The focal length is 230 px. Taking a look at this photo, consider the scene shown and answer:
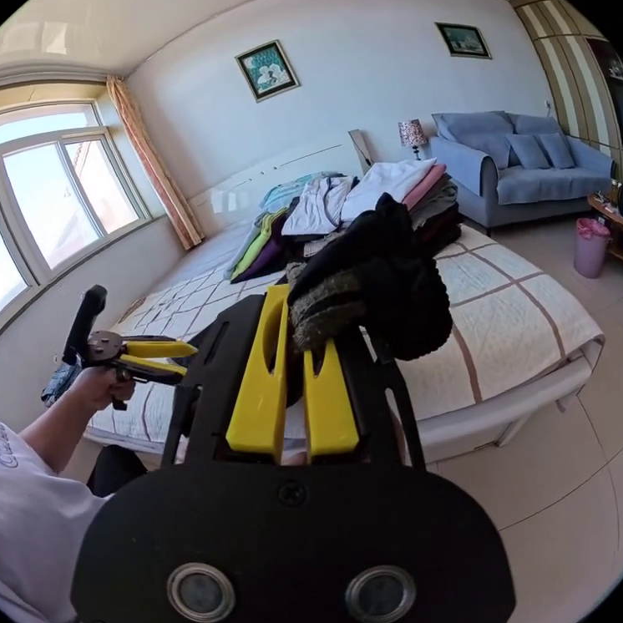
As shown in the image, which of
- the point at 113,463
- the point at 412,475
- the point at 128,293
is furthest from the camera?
the point at 128,293

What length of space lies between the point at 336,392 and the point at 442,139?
2480 mm

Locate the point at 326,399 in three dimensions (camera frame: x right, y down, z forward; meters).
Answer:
(0.005, 0.028, 0.071)

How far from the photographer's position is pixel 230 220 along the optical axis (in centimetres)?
236.7

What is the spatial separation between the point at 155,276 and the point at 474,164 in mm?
2703

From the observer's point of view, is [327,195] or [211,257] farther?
[211,257]

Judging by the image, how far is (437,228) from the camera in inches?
22.59

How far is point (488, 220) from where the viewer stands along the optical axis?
4.731ft

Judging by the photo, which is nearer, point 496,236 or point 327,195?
point 327,195

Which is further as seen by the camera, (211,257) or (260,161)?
(260,161)

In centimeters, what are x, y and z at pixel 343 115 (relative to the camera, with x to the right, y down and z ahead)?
(33.3, -186.4, 177.1)

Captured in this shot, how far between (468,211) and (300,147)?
5.393ft

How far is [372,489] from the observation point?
0.045 m

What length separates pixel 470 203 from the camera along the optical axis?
5.068 ft

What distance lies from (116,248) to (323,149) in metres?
2.054

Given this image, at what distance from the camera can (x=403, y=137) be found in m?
1.761

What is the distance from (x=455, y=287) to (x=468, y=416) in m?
0.265

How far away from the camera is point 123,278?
1.441 metres

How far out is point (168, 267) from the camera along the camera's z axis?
6.358 ft

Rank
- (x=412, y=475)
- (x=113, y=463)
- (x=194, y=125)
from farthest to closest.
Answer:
(x=194, y=125) > (x=113, y=463) > (x=412, y=475)

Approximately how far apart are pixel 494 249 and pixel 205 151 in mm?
2603

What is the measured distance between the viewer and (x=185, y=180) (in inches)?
82.72

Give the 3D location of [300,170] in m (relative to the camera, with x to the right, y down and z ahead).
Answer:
(-0.097, -1.394, 2.082)
